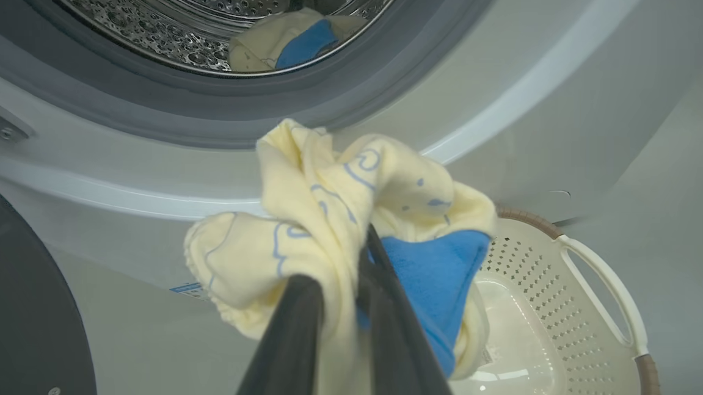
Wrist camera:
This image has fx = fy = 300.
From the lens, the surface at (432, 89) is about 22.5 centimeters away.
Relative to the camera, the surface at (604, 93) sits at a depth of 22.0 centimeters.
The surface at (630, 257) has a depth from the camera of 41.8 centimeters.
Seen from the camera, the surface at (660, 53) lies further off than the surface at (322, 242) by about 9.9 centimeters.
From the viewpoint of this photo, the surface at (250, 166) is 26.9 centimeters away.
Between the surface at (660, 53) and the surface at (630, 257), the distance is 34.2 centimeters.
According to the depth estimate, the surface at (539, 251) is 33.3 centimeters from the camera.
